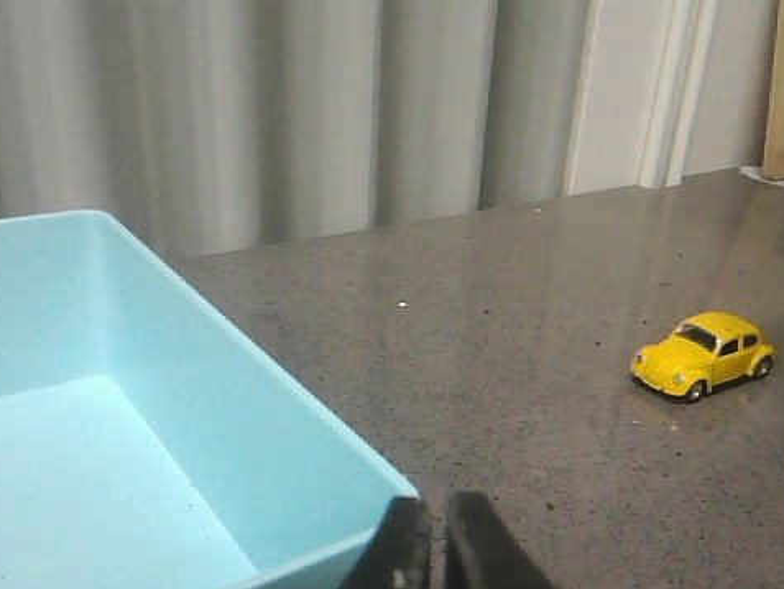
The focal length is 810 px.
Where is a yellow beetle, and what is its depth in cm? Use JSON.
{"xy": [710, 349], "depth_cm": 52.5}
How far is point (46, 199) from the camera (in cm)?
62.7
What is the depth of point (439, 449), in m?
0.450
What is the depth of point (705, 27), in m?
0.914
